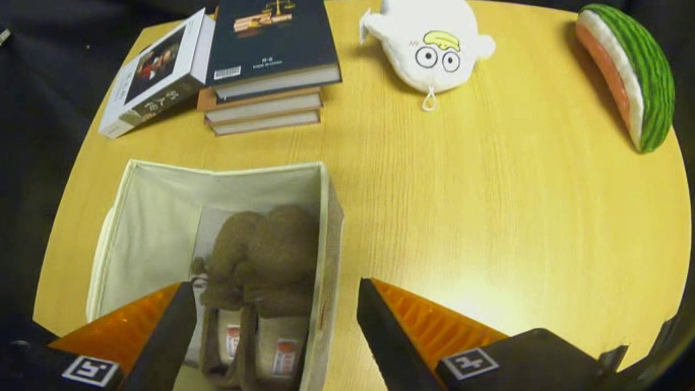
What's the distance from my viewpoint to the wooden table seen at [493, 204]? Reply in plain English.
It's 15.8 inches away.

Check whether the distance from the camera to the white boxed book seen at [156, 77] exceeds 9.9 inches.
Yes.

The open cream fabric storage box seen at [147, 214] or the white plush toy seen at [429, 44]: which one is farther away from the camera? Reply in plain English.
It's the white plush toy.

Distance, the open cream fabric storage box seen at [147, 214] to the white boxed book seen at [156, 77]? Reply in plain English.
10.9 inches or so.

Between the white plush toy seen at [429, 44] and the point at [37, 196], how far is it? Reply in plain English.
Estimated: 41.8 inches.

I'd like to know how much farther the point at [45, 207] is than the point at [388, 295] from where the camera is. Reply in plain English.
That's about 21.2 inches.

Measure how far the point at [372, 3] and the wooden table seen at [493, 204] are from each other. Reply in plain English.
Somewhere around 19.3 inches.

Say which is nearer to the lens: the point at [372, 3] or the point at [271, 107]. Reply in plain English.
The nearer one is the point at [271, 107].

